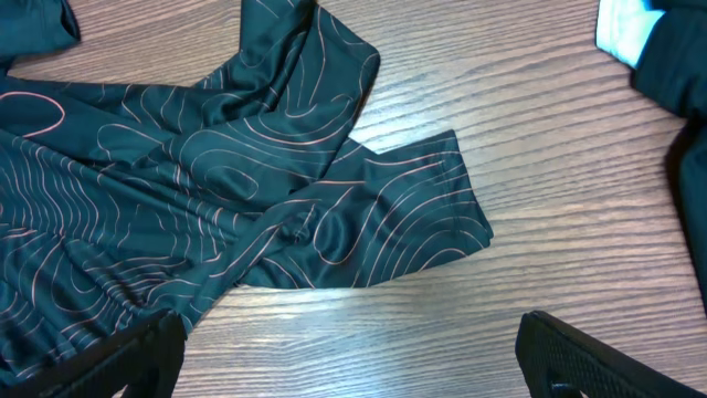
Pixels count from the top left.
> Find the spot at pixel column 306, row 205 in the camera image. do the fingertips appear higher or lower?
Lower.
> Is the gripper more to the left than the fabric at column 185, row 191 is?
No.
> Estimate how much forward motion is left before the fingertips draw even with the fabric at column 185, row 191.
20.0 cm.
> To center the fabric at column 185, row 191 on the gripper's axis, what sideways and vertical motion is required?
Left by 13.9 cm and down by 4.8 cm.
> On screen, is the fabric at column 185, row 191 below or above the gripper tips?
Above.
